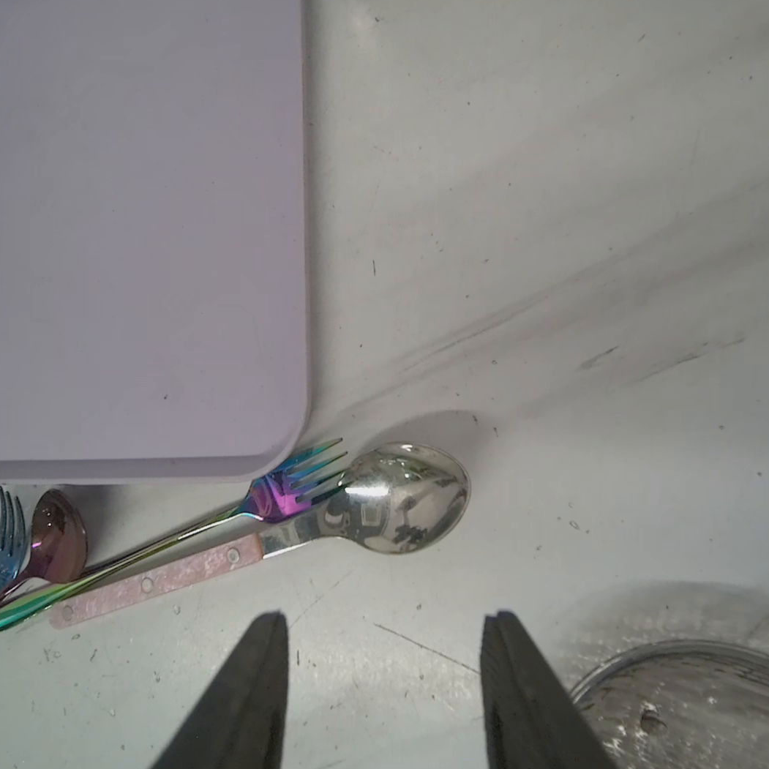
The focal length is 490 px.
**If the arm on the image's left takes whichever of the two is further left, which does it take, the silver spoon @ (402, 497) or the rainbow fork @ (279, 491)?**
The rainbow fork.

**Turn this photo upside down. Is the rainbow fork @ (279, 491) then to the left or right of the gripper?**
Right.

